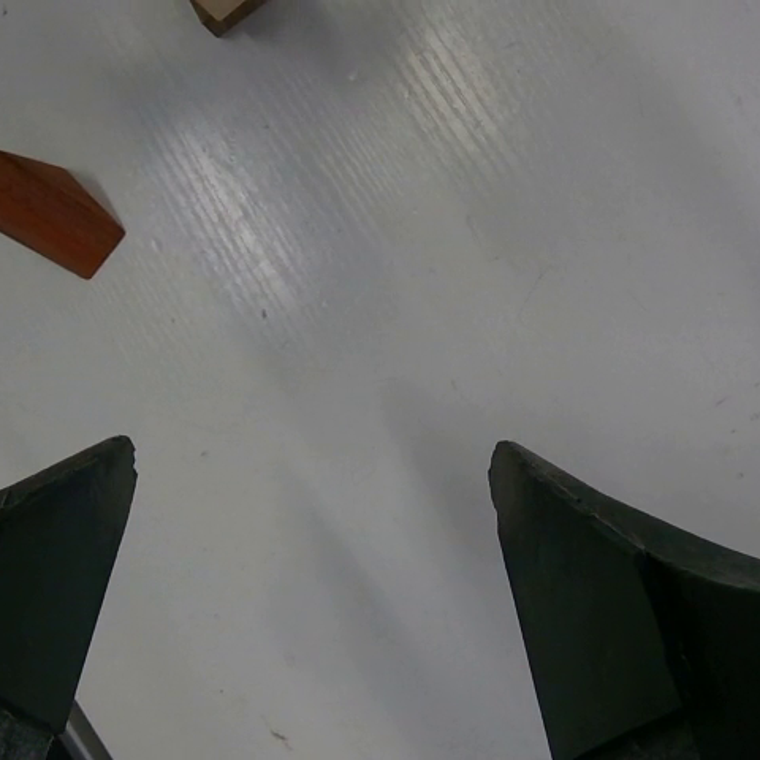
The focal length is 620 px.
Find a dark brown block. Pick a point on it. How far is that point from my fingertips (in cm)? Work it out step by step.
Where the fingertips would meet: pixel (310, 454), depth ≈ 14.9 cm
Dark brown block: pixel (32, 201), depth ≈ 24.7 cm
Forward = object depth - fingertip depth = 24.7 - 14.9 = 9.8 cm
Right of the fingertips ≈ -11.4 cm
Down from the fingertips ≈ -8.8 cm
Straight-line distance = sqrt(forward^2 + right^2 + down^2) = sqrt(9.8^2 + (-11.4)^2 + (-8.8)^2) = 17.4 cm
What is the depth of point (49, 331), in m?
0.283
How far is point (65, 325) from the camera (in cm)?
28.1
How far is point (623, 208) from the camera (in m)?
0.220
